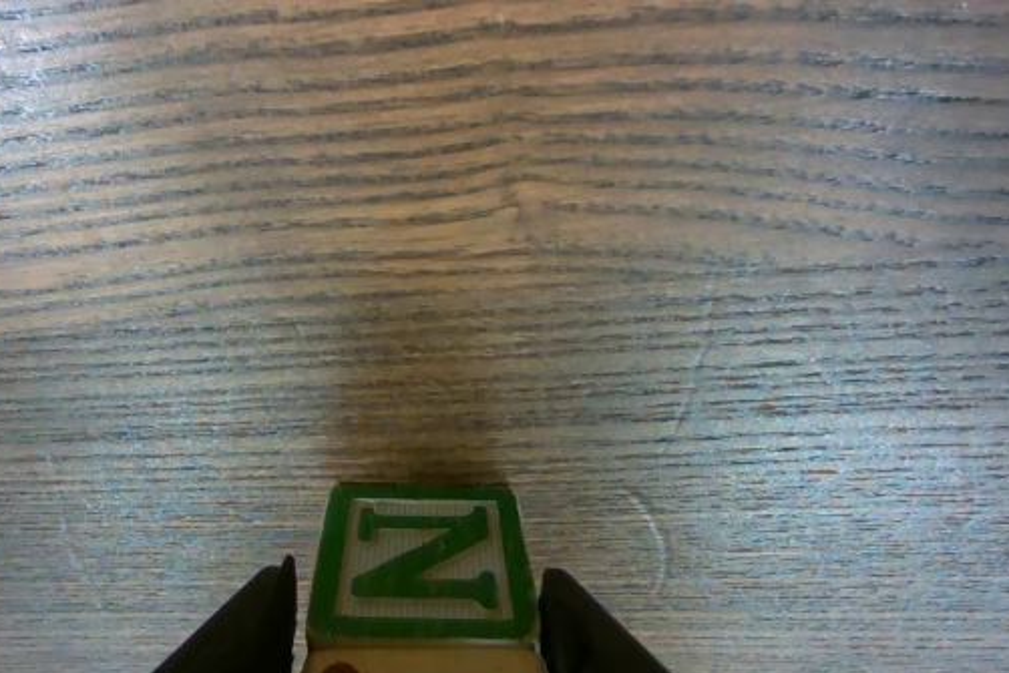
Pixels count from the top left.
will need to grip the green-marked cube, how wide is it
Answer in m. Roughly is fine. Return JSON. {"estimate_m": 0.03}
